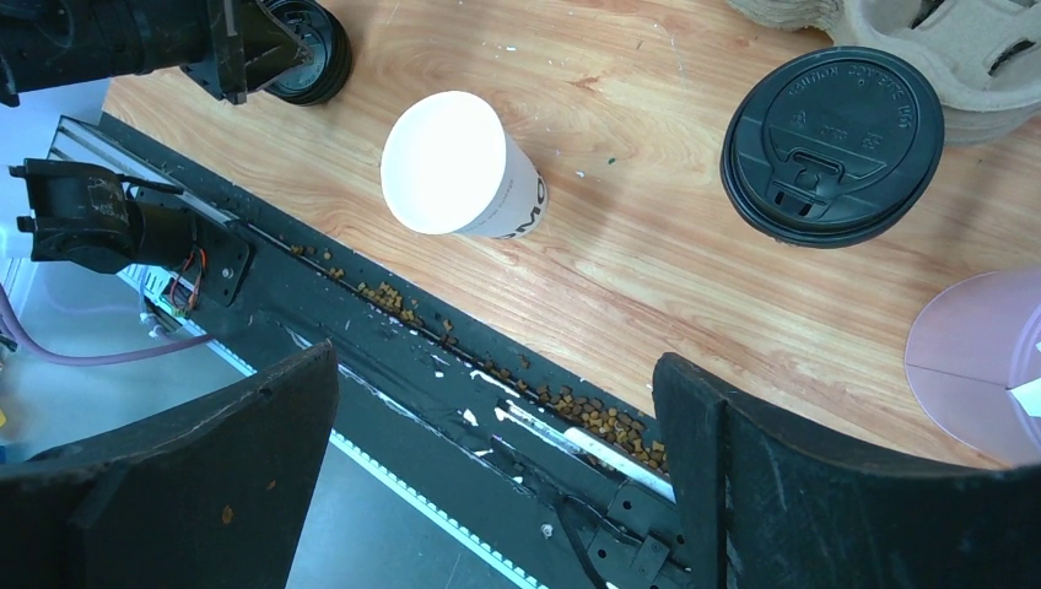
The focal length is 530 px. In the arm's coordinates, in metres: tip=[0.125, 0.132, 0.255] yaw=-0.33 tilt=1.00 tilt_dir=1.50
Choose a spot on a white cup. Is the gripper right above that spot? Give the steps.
White cup: pixel (464, 187)
Going straight down, the gripper lands at: (639, 340)
Gap right in the image ≈ -0.082 m
Gap up in the image ≈ 0.092 m
Image right, in the arm's axes = (cos(yaw), sin(yaw)) = (cos(-0.33), sin(-0.33)) = (0.946, -0.324)
Image up, in the arm's axes = (-sin(yaw), cos(yaw)) = (0.324, 0.946)
Move = gap right × image right + gap up × image up = -0.082 × (0.946, -0.324) + 0.092 × (0.324, 0.946) = (-0.048, 0.114) m
New position = tip + move = (0.125, 0.132) + (-0.048, 0.114) = (0.077, 0.246) m
Distance to move = √((-0.048)² + 0.114²) = 0.124 m
Lined up (within 0.02 m)? 0.124 ≥ 0.02, so no
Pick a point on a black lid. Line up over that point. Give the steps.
Black lid: pixel (832, 146)
Going straight down, the gripper lands at: (639, 340)
Gap right in the image ≈ 0.106 m
Gap up in the image ≈ 0.087 m
Image right, in the arm's axes = (cos(yaw), sin(yaw)) = (cos(-0.33), sin(-0.33)) = (0.946, -0.324)
Image up, in the arm's axes = (-sin(yaw), cos(yaw)) = (0.324, 0.946)
Move = gap right × image right + gap up × image up = 0.106 × (0.946, -0.324) + 0.087 × (0.324, 0.946) = (0.128, 0.048) m
New position = tip + move = (0.125, 0.132) + (0.128, 0.048) = (0.253, 0.180) m
Distance to move = √(0.128² + 0.048²) = 0.137 m
Lined up already (within 0.02 m)? 0.137 ≥ 0.02, so no
